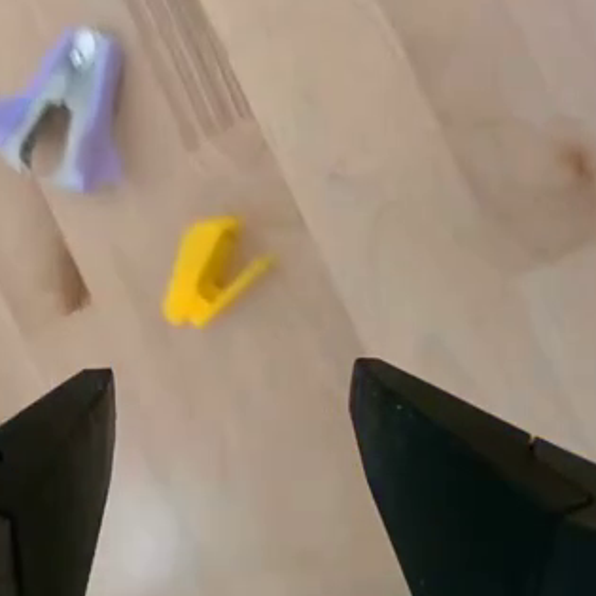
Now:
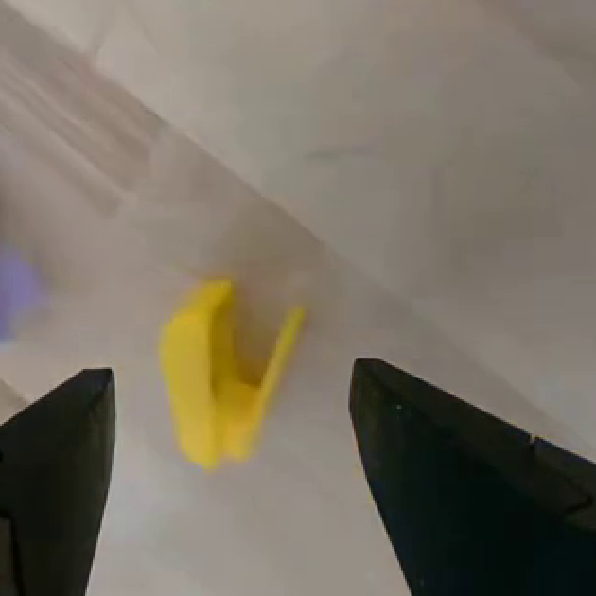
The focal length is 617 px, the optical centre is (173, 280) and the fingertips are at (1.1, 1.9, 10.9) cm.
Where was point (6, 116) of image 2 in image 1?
[157, 59]
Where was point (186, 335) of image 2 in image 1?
[202, 238]
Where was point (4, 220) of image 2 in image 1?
[121, 121]
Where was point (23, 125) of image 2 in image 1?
[165, 70]
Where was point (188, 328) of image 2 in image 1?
[206, 233]
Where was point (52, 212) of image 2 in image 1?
[153, 131]
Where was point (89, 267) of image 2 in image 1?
[160, 176]
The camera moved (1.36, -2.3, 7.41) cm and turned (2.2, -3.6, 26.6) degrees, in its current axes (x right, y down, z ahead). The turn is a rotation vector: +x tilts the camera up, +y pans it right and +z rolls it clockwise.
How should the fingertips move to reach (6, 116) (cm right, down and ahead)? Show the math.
In image 1: (157, 59)
Lens distortion: small
Corrected for the turn = (157, 59) rotated by (-2.2, 3.6, -26.6) degrees = (104, 107)
Shift in x = 104 - 6 = 98 px
Pixels from centre = 104 - 173 = -69 px
Depth = (focal length * move right - pixels from centre * move ahead) / shift = (617 * 1.36 - (-69) * 7.41) / 98 = (839.12 - (-511.29)) / 98 = 1350.41 / 98 = 13.8 cm
Right of the camera = (x - centre x) * depth / focal length = (6 - 173) * 13.8 / 617 = -3.7 cm
Down from the camera = (y - centre y) * depth / focal length = (116 - 280) * 13.8 / 617 = -3.7 cm
Offset = (right, down, depth) - fingertips = (-3.7, -3.7, 13.8) - (1.1, 1.9, 10.9) = (-4.8, -5.6, 2.9) cm
Between the fingers? no
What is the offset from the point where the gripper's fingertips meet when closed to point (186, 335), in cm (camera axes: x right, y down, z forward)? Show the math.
In image 1: (202, 238)
Lens distortion: small
Corrected for the turn = (202, 238) rotated by (-2.2, 3.6, -26.6) degrees = (223, 243)
Shift in y = 243 - 335 = -92 px
Pixels from centre = 243 - 280 = -37 px
Depth = (focal length * move down - pixels from centre * move ahead) / shift = (617 * (-2.3) - (-37) * 7.41) / (-92) = (-1419.1 - (-274.17)) / (-92) = -1144.93 / (-92) = 12.4 cm
Right of the camera = (x - centre x) * depth / focal length = (186 - 173) * 12.4 / 617 = 0.3 cm
Down from the camera = (y - centre y) * depth / focal length = (335 - 280) * 12.4 / 617 = 1.1 cm
Offset = (right, down, depth) - fingertips = (0.3, 1.1, 12.4) - (1.1, 1.9, 10.9) = (-0.8, -0.8, 1.5) cm
Between the fingers? no
